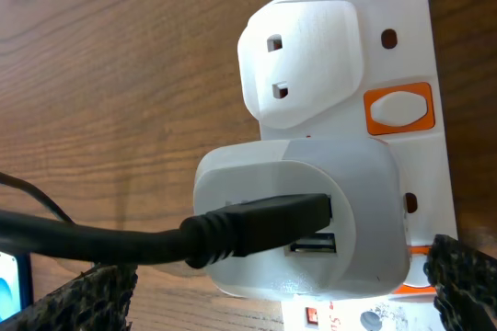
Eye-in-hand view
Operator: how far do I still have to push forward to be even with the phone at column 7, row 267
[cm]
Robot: Estimated 14cm.
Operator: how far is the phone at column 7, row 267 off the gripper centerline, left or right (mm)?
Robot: From here, 247mm left.
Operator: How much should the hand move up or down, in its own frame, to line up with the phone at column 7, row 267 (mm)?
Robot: You'd move 134mm down.
